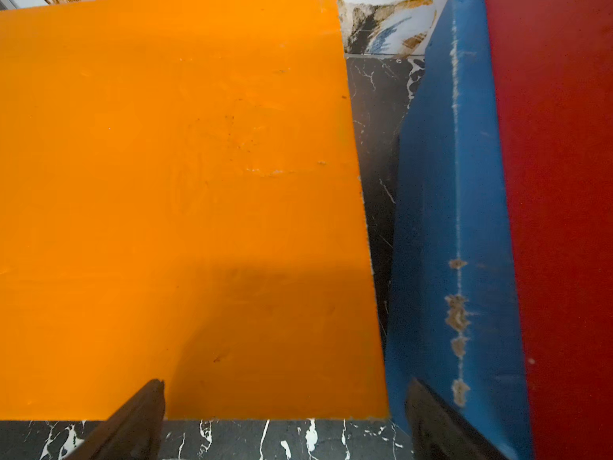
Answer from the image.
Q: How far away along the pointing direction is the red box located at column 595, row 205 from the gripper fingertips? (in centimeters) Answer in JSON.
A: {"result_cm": 1.5}
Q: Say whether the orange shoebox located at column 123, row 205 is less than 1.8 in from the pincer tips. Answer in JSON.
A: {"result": false}
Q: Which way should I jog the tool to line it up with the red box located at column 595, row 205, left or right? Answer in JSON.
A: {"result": "right"}
